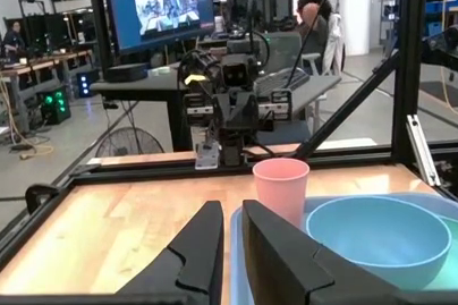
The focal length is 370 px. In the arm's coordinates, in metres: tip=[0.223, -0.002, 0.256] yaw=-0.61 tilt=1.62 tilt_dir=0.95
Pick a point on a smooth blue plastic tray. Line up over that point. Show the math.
Smooth blue plastic tray: pixel (242, 303)
Going straight down, the gripper lands: below the image
Error right in the image: about 0.026 m
Error up in the image: about 0.265 m
Image right, in the arm's axes = (cos(yaw), sin(yaw)) = (cos(-0.61), sin(-0.61)) = (0.820, -0.573)
Image up, in the arm's axes = (-sin(yaw), cos(yaw)) = (0.573, 0.820)
Move = error right * image right + error up * image up = 0.026 * (0.820, -0.573) + 0.265 * (0.573, 0.820) = (0.173, 0.202) m
Goal = tip + move = (0.223, -0.002) + (0.173, 0.202) = (0.396, 0.200) m
Distance to move = sqrt(0.173^2 + 0.202^2) = 0.266 m
Lined up already (within 0.02 m)? 0.266 >= 0.02, so no
